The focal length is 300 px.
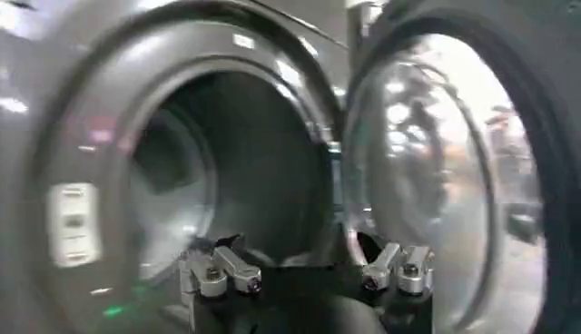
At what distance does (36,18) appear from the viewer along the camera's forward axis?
12.15 inches

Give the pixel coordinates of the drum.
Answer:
[227, 171]

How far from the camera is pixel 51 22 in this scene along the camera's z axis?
1.031 feet

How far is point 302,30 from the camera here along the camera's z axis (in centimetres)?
58.5

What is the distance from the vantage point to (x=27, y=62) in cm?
30.5
